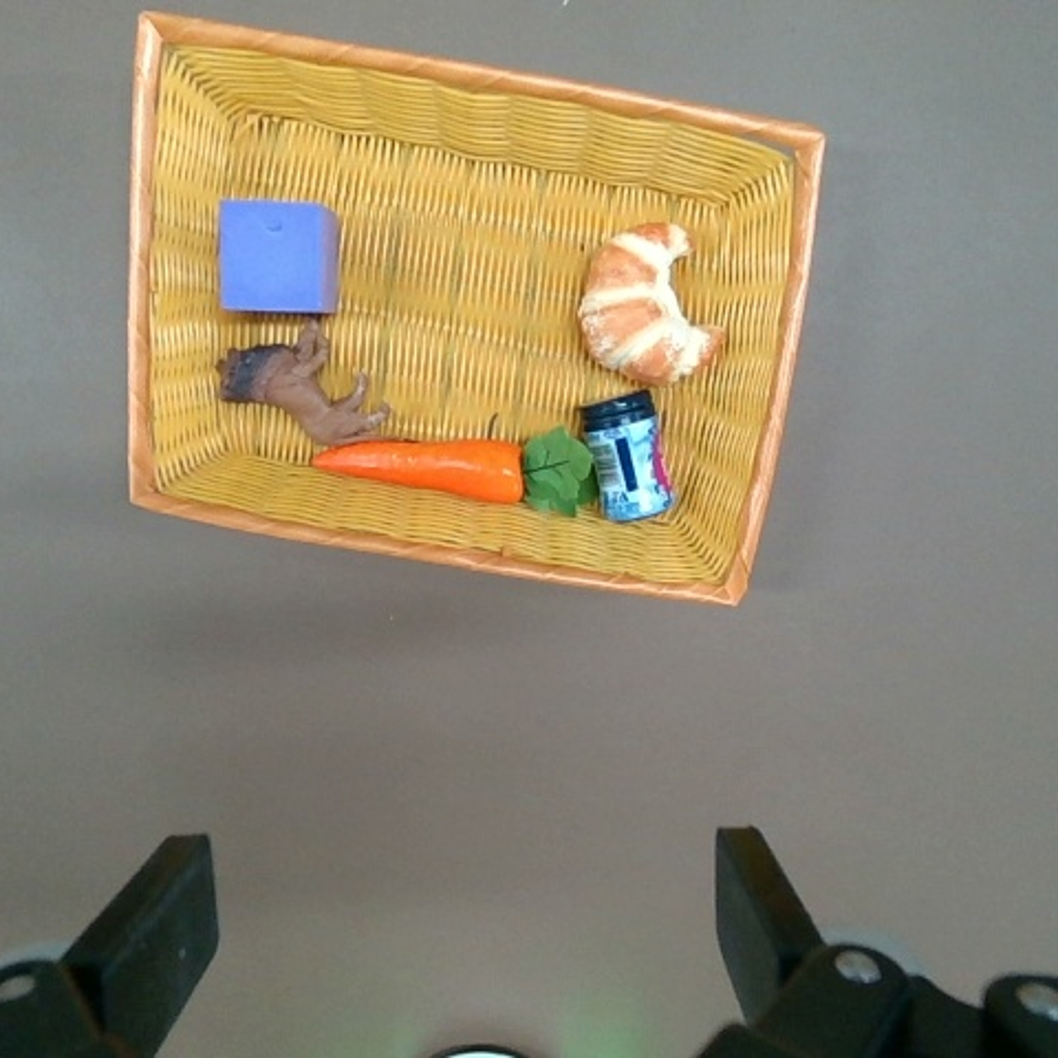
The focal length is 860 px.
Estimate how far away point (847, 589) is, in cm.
59.7
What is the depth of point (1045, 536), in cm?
58.7
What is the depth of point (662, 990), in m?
0.656
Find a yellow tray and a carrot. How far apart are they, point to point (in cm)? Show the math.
Yellow tray: pixel (170, 265), depth ≈ 51.1 cm
Carrot: pixel (415, 463), depth ≈ 56.0 cm
Offset in the image plane ≈ 18.3 cm
Depth offset = 56.0 - 51.1 = 4.9 cm
Straight-line distance = √(offset in the image plane² + depth offset²) = √(18.3² + 4.9²) = 18.9 cm
